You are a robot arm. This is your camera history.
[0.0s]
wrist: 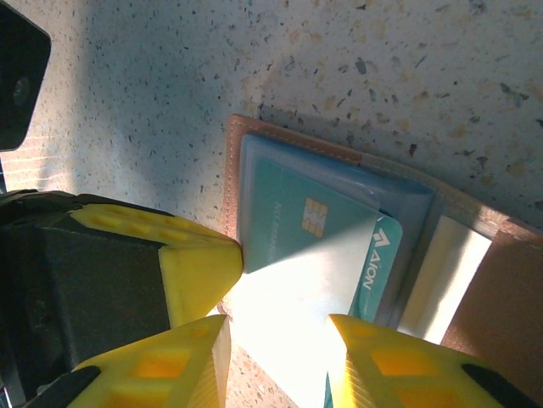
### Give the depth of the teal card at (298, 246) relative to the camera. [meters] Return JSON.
{"estimate_m": 0.113}

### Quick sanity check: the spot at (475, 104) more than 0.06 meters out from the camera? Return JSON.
{"estimate": true}

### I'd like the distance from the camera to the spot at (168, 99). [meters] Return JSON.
{"estimate_m": 0.168}

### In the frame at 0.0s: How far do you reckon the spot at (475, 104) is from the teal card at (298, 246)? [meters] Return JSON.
{"estimate_m": 0.065}

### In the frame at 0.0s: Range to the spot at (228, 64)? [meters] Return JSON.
{"estimate_m": 0.135}

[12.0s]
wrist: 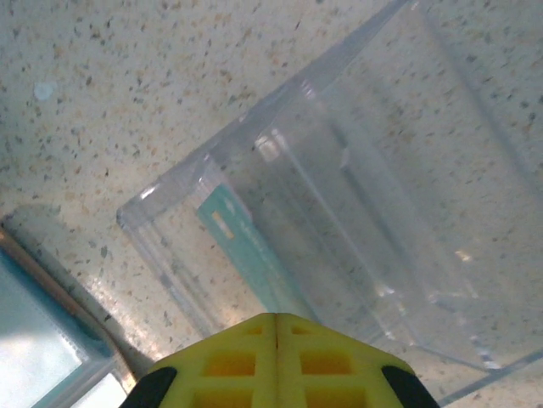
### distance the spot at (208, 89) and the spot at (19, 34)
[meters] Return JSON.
{"estimate_m": 0.081}

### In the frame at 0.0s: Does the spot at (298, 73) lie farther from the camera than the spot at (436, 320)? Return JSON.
{"estimate": true}

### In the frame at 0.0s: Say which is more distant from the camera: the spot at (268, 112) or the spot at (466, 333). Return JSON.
{"estimate": "spot at (268, 112)"}

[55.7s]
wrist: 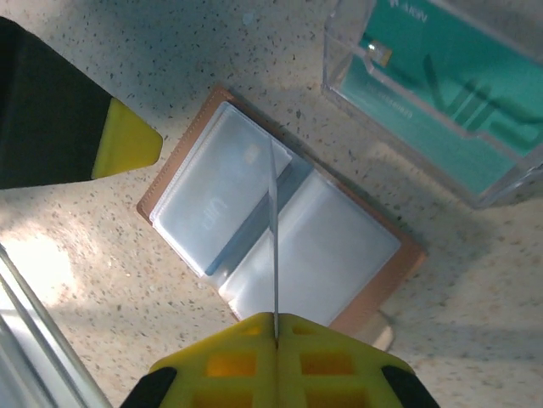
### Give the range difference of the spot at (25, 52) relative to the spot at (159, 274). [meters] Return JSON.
{"estimate_m": -0.119}

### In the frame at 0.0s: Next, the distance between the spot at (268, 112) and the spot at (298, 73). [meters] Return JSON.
{"estimate_m": 0.019}

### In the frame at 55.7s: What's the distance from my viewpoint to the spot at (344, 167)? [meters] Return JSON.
{"estimate_m": 0.186}

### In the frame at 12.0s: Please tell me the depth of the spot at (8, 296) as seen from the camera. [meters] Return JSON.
{"estimate_m": 0.130}

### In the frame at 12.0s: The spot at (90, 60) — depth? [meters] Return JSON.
{"estimate_m": 0.139}

